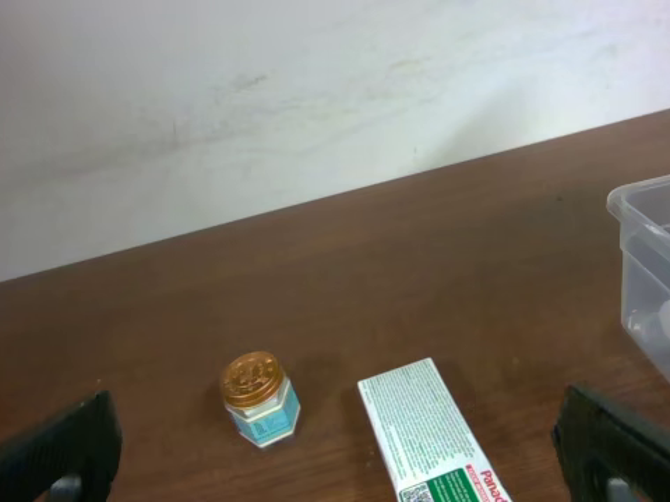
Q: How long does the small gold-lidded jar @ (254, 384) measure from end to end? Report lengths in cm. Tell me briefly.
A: Around 5.9 cm long.
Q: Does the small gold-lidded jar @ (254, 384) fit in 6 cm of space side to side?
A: yes
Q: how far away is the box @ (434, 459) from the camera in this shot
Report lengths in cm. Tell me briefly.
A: Somewhere near 22.8 cm.
